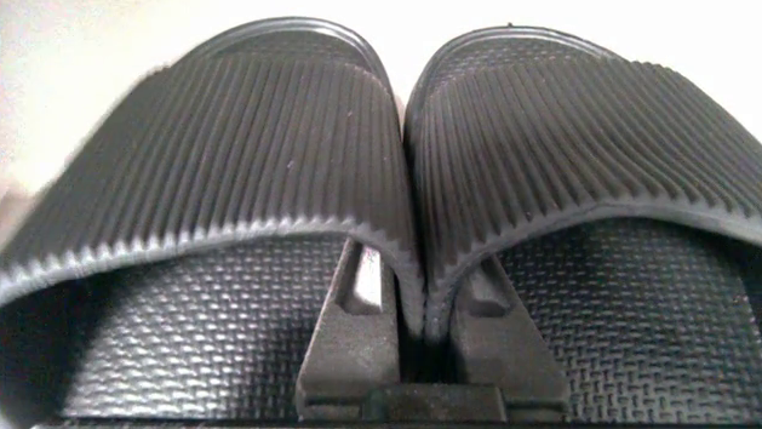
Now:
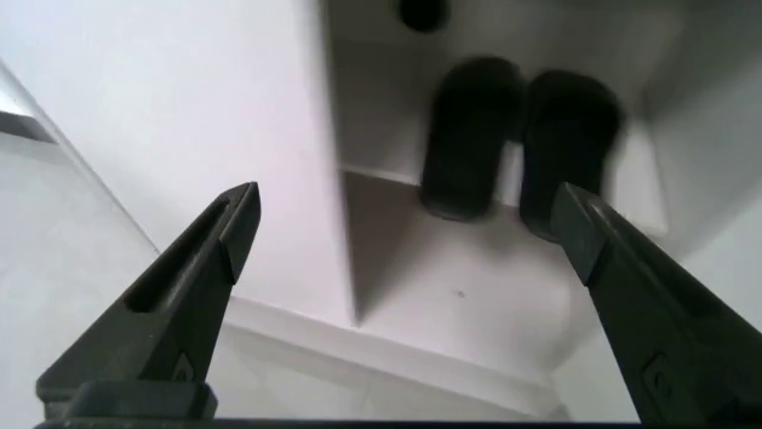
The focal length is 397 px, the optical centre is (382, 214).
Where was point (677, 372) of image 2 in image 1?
on the gripper
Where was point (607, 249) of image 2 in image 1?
on the gripper
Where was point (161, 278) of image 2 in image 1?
on the gripper
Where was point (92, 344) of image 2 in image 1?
on the gripper
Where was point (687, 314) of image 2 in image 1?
on the gripper
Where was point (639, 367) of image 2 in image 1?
on the gripper
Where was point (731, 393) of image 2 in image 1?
on the gripper
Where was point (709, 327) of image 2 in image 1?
on the gripper
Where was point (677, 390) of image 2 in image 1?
on the gripper
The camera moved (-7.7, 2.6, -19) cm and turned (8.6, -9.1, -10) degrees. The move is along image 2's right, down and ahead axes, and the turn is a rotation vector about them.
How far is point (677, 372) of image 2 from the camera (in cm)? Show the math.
Match in image 1: it moves with the camera, so can't triangulate
Estimated depth ≈ 7.2 cm
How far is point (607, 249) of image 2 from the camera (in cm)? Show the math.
Match in image 1: it moves with the camera, so can't triangulate
Estimated depth ≈ 9.8 cm
